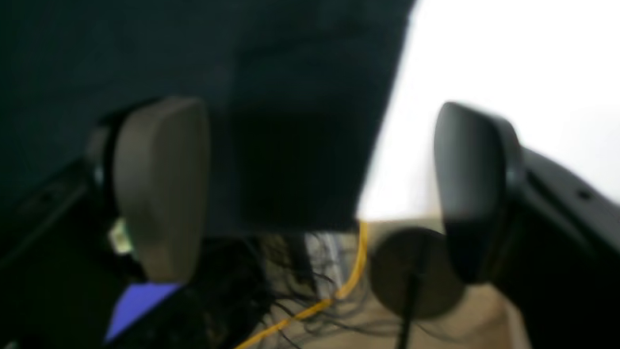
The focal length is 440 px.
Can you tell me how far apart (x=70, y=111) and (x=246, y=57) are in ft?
0.309

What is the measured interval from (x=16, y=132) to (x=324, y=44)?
0.540ft

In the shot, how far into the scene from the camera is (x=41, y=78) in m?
0.209

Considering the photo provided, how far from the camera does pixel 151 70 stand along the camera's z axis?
198 millimetres

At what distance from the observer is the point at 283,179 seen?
205 millimetres

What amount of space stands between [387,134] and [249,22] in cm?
7.5

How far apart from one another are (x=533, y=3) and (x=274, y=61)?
0.104 meters

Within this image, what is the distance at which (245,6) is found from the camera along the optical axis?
178 mm

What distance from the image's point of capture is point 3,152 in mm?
228

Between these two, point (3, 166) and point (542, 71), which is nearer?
point (542, 71)

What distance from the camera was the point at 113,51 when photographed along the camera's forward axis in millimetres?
197

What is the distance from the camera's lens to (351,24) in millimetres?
173

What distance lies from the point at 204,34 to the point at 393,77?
0.272 ft

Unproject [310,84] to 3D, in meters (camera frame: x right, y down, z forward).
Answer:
(0.000, -0.039, 0.185)

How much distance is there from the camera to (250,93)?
0.634 ft

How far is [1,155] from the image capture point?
8.98 inches

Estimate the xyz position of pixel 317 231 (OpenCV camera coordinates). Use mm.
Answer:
(4, 27, 211)

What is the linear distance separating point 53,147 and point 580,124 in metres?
0.242

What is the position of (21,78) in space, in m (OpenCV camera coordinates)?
(-0.140, -0.047, 0.211)
